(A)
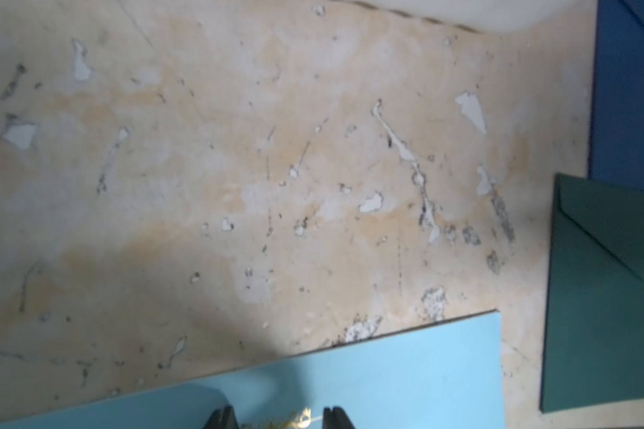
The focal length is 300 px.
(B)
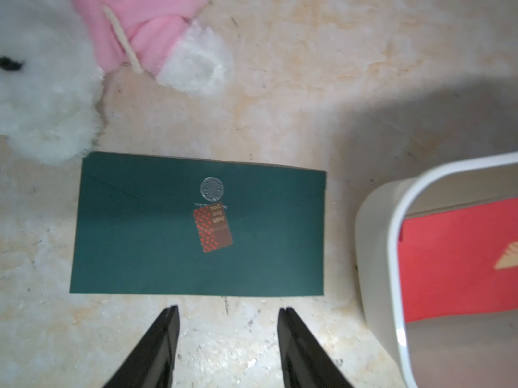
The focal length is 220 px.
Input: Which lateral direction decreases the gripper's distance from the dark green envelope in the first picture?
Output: right
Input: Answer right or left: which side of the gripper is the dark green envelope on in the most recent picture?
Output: left
